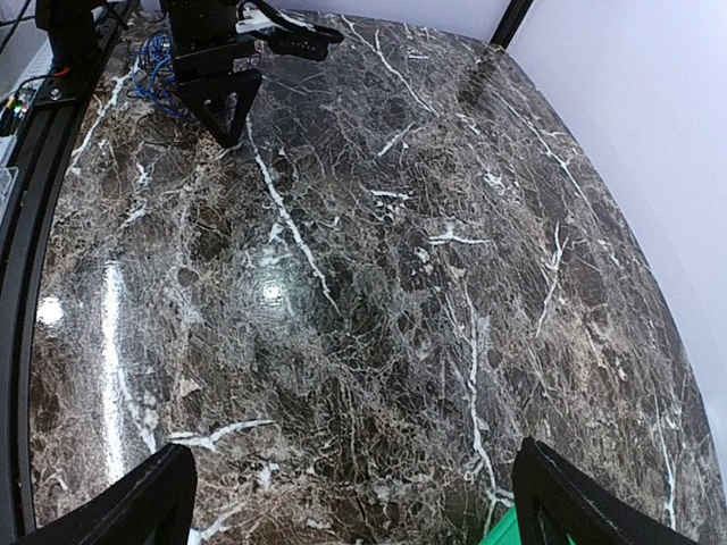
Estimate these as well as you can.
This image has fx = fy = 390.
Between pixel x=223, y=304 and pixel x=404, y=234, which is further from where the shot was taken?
Pixel x=404, y=234.
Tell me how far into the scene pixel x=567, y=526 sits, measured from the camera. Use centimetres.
About 6.6 cm.
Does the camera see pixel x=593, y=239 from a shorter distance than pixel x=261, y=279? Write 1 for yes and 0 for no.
0
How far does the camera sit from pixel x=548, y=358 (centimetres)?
About 32.4 cm.
